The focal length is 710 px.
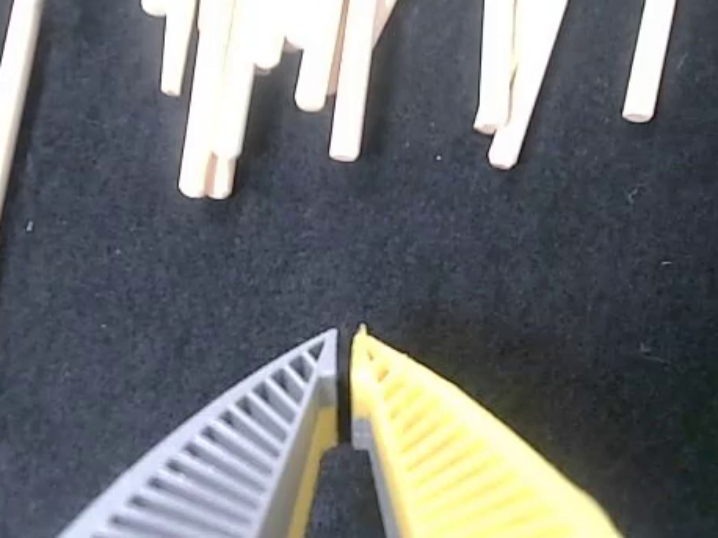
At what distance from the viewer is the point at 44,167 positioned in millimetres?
157

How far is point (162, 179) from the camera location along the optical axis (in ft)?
0.50

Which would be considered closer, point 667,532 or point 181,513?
point 181,513

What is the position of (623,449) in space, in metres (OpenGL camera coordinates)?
(0.051, -0.035, -0.139)

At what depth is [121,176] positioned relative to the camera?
0.15 m

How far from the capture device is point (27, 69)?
158mm

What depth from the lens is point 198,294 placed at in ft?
0.49

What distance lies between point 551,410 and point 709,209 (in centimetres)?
5.1

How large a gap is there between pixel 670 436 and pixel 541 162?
0.194 feet

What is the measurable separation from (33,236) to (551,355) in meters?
0.11

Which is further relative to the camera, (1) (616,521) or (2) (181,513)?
(1) (616,521)

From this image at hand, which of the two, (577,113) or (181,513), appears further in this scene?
(577,113)

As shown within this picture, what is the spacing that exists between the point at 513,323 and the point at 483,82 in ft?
0.17

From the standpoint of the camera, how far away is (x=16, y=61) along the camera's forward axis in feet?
0.51

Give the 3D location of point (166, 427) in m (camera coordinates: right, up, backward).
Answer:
(-0.039, -0.032, -0.148)

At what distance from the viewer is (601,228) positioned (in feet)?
0.47

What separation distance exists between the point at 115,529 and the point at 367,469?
64mm

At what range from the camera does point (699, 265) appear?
14.0 cm

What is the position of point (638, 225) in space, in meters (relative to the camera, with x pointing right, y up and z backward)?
(0.056, 0.009, -0.142)

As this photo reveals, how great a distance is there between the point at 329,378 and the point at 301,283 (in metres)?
0.03

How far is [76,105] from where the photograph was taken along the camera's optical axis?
0.516ft
